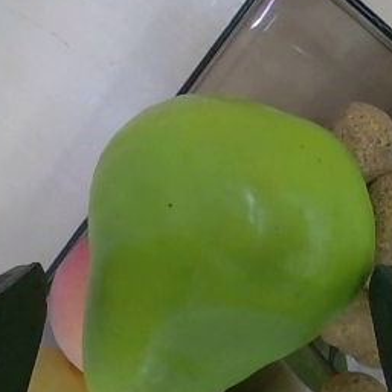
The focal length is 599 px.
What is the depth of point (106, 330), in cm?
14.4
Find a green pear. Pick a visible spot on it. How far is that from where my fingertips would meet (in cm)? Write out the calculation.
Where the fingertips would meet: pixel (206, 275), depth ~ 14.9 cm
Green pear: pixel (226, 248), depth ~ 13.2 cm
Forward = object depth - fingertip depth = 13.2 - 14.9 = -1.7 cm
Right of the fingertips ~ 0.5 cm
Down from the fingertips ~ -0.8 cm
Distance = sqrt(forward**2 + right**2 + down**2) = sqrt((-1.7)**2 + 0.5**2 + (-0.8)**2) = 1.9 cm
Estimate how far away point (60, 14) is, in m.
0.228
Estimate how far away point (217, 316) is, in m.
0.137
